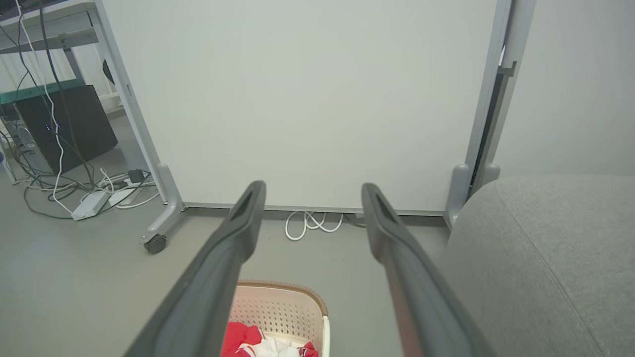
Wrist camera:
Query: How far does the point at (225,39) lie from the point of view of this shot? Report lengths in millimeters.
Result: 609
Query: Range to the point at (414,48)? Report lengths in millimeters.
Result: 553
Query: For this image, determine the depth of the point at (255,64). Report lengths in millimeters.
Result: 626
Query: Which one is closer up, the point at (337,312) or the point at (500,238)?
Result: point at (500,238)
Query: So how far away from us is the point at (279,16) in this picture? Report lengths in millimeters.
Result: 566
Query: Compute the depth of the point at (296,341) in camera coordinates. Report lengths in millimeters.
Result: 504
